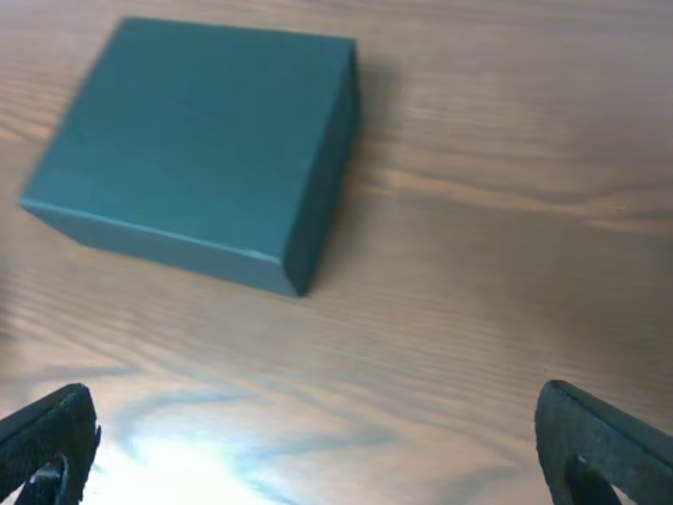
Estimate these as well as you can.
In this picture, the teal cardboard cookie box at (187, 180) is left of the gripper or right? left
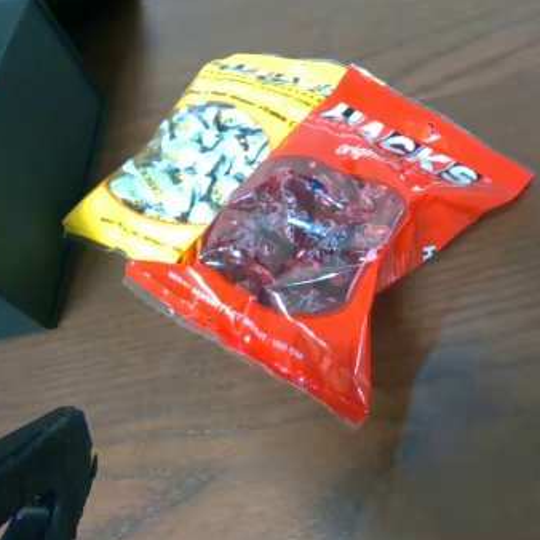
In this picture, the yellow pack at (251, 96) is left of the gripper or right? left
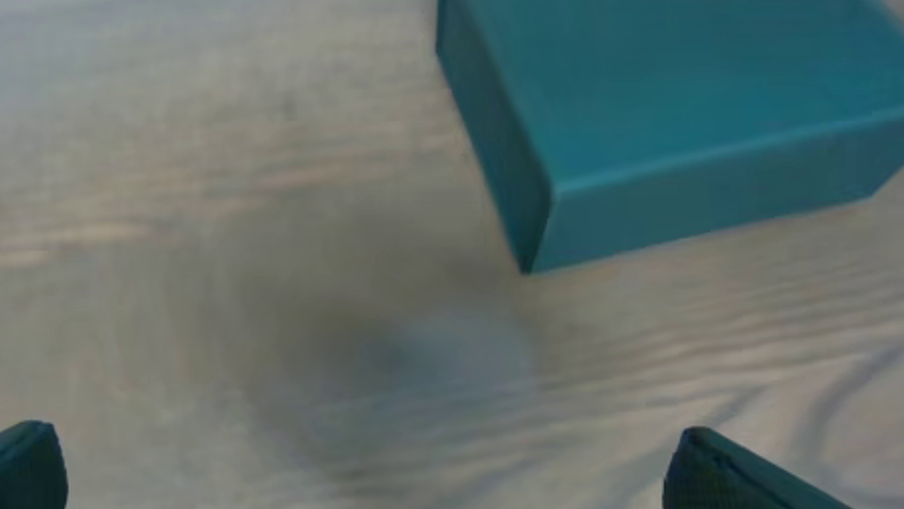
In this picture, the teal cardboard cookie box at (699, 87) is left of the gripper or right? right
